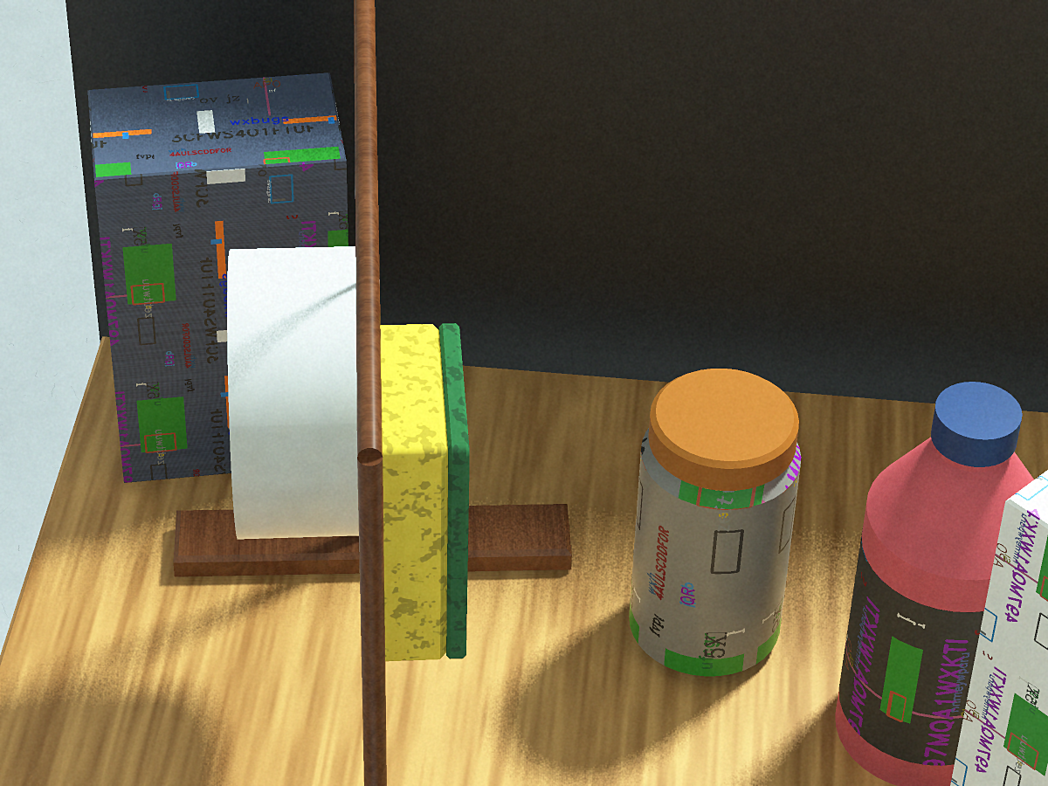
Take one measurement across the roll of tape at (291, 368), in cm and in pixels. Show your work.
Physical span ~ 10.0 cm
Opposite edges: (290, 248), (294, 537)
Apparent span = sqrt((294 - 290)**2 + (537 - 248)**2) = 289 px
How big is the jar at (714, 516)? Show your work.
Physical span ~ 12.3 cm
Opposite edges: (699, 675), (729, 368)
Apparent span = sqrt((729 - 699)**2 + (675 - 368)**2) = 308 px
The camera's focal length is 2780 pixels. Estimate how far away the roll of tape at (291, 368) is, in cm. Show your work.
Distance from the camera = focal length * physical span / apparent span = 2780 * 10.0 / 289 = 96.2 cm
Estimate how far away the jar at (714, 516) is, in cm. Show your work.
Distance from the camera = focal length * physical span / apparent span = 2780 * 12.3 / 308 = 111.0 cm
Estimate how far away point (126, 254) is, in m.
1.081
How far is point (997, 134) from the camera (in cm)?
115.5
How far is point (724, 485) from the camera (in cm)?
101.5
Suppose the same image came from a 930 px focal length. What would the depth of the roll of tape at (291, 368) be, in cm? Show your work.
Distance from the camera = focal length * physical span / apparent span = 930 * 10.0 / 289 = 32.2 cm
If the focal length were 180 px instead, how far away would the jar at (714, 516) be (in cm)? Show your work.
Distance from the camera = focal length * physical span / apparent span = 180 * 12.3 / 308 = 7.2 cm
